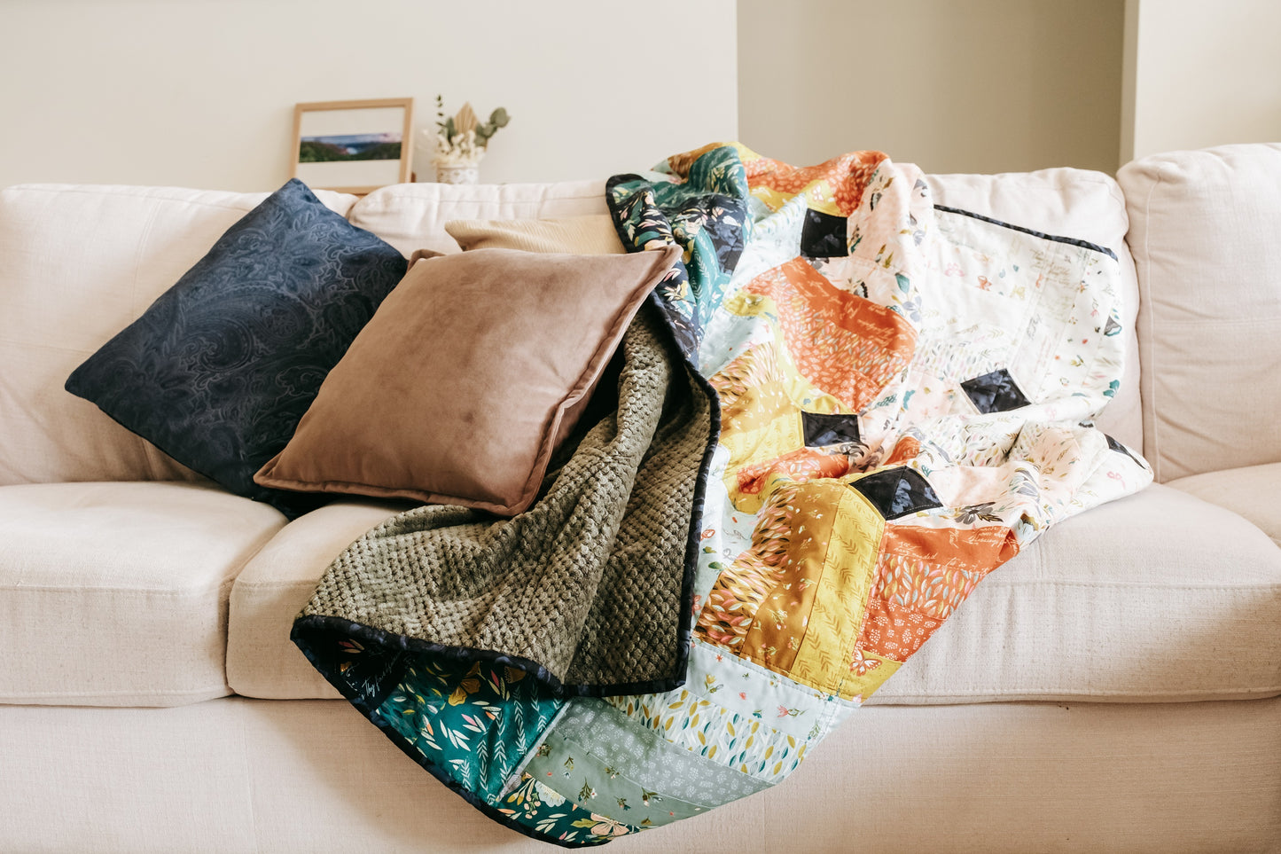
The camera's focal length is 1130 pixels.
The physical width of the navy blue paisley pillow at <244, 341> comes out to 43 centimeters.
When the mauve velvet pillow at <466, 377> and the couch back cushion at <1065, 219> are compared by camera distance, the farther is the couch back cushion.
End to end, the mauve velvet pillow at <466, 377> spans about 59 centimeters.
